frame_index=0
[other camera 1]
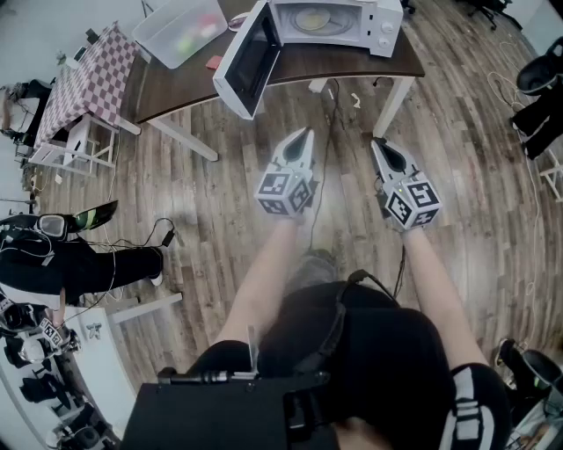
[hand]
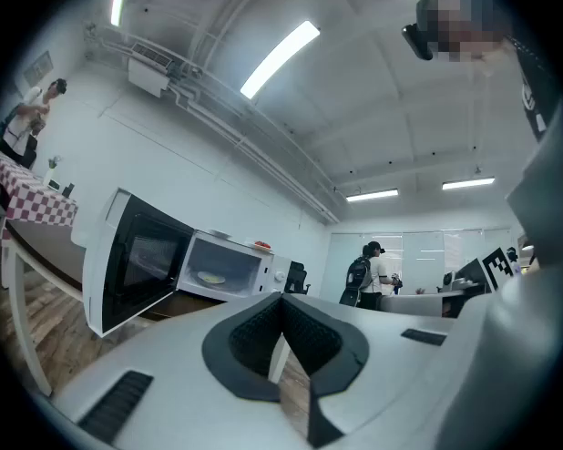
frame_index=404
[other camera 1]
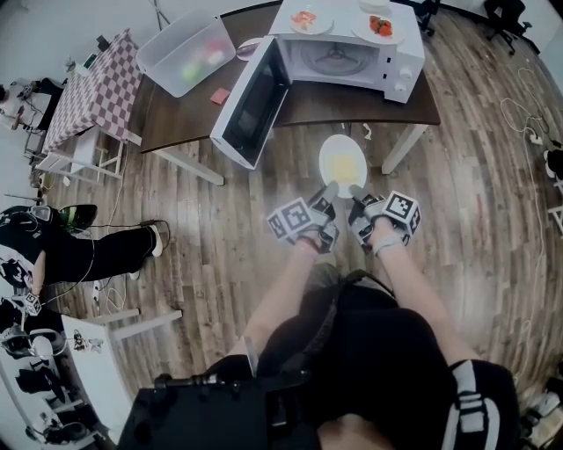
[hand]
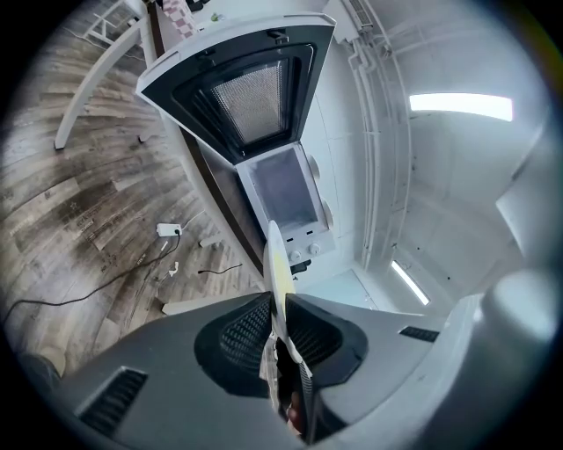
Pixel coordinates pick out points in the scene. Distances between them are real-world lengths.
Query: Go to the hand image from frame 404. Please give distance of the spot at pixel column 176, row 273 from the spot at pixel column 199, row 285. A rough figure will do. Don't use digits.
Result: twenty-four centimetres
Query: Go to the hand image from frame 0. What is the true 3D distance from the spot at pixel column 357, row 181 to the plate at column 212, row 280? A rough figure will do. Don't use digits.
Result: three hundred ninety centimetres
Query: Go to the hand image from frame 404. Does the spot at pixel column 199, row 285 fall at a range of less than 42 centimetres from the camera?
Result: no
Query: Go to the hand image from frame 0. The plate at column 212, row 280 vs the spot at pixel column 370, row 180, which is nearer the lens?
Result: the plate at column 212, row 280
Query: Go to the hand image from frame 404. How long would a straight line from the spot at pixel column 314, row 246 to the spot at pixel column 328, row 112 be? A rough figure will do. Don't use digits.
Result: two hundred fifty-three centimetres
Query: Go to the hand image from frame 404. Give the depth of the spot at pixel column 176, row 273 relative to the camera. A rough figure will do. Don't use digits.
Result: seventy-eight centimetres
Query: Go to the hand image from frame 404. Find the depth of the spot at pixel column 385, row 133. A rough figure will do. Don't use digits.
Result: one hundred seventy-nine centimetres
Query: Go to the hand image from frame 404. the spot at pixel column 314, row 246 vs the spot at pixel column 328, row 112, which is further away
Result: the spot at pixel column 328, row 112
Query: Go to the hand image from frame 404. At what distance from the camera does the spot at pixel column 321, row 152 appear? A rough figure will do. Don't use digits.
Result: two hundred nineteen centimetres
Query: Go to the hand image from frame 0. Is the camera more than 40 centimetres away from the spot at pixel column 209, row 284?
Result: yes
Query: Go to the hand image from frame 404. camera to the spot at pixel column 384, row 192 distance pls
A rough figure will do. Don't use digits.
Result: two hundred thirty-nine centimetres
